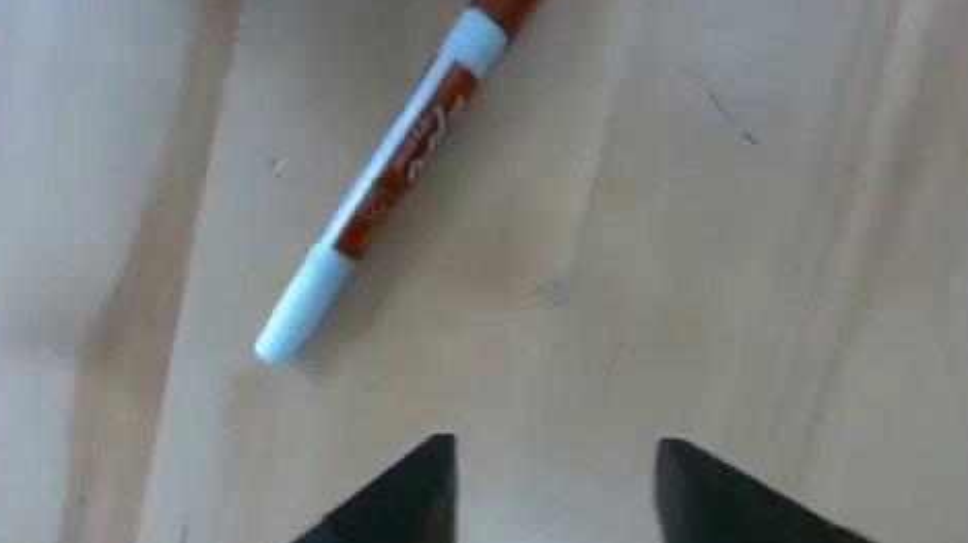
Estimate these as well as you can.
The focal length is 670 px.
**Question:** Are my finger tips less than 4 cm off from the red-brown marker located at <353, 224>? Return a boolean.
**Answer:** False

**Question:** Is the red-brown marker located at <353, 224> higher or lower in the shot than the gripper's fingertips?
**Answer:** Higher

